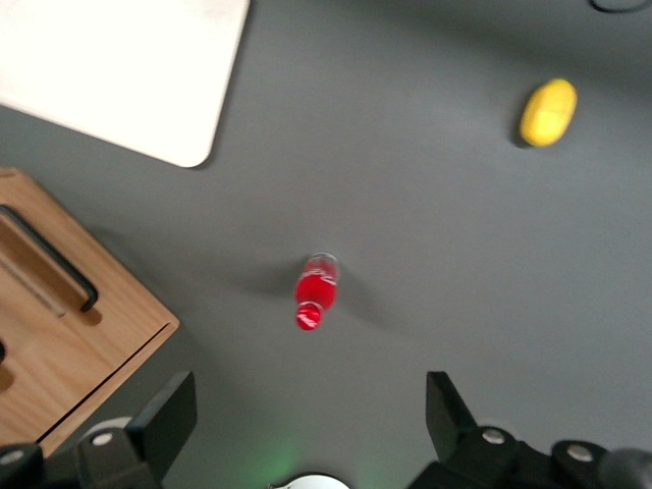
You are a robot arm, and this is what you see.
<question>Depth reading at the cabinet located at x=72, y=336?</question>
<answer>46.3 centimeters</answer>
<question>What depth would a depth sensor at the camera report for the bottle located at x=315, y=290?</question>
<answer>48.3 centimeters</answer>
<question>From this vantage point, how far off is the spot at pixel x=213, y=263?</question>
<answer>62.0 centimeters</answer>
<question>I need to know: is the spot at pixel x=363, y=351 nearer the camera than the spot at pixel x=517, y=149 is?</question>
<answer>No</answer>
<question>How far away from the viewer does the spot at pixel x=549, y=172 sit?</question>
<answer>56.6 centimeters</answer>
